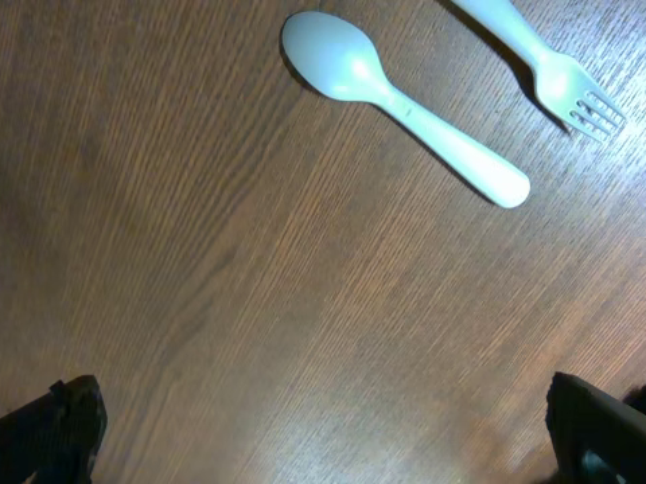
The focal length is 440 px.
[request] If someone behind the camera can't find the white spoon at pixel (333, 54), should I say check to the right or left of the fork at pixel (571, 94)?
[reply] Left.
[request] From the camera's view, which side of the fork at pixel (571, 94) should I push, left or right, to slide it toward the white spoon at pixel (333, 54)?
[reply] Right.
